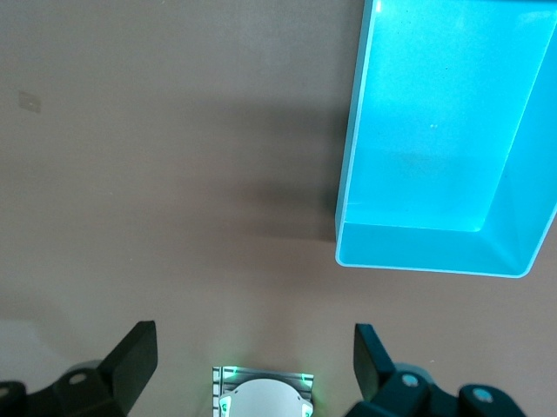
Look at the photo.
fingertips to the blue box at 447,190, forward component along the tool axis only? Use cm. Answer in JSON.
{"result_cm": 31.4}

Figure out whether the blue box at 447,190 lies left or right of the hand. Answer in JSON.
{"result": "right"}

To get the blue box at 447,190 straight ahead of the gripper, up or down in its camera view? Answer in JSON.
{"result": "up"}

